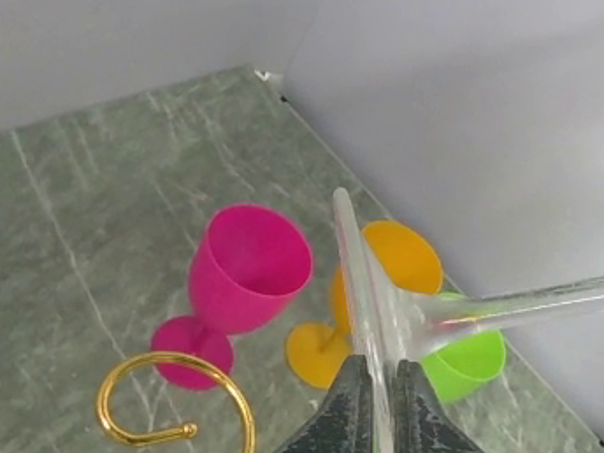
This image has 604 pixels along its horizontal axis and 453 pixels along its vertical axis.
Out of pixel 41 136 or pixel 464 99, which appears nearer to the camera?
pixel 41 136

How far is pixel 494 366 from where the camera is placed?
0.555m

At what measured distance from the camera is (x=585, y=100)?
2.285 feet

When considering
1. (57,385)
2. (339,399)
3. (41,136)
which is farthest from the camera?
(41,136)

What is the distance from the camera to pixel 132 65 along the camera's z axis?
2.468 ft

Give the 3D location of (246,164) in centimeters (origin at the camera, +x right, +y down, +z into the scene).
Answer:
(-6.0, -7.0, 80.9)

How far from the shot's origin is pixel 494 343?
572 millimetres

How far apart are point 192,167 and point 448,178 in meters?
0.305

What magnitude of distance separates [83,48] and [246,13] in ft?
0.664

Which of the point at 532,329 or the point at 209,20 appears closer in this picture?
the point at 209,20

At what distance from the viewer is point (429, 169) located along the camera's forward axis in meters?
0.855

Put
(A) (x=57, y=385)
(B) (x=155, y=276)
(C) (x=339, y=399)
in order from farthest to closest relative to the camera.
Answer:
(B) (x=155, y=276) → (A) (x=57, y=385) → (C) (x=339, y=399)

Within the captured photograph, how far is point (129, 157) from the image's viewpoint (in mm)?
741

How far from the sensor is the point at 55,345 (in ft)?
1.918

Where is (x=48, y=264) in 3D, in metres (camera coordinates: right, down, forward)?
(-0.218, 0.034, 0.627)

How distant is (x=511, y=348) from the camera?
32.19 inches

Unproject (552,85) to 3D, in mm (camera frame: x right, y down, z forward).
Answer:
(265, -150, 714)

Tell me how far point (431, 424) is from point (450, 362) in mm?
519

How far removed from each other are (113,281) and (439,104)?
42.1cm

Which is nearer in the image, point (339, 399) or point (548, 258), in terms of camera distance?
point (339, 399)

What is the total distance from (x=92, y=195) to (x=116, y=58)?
0.467 feet

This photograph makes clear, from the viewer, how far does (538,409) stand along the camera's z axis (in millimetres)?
768

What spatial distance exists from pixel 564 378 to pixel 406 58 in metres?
0.442
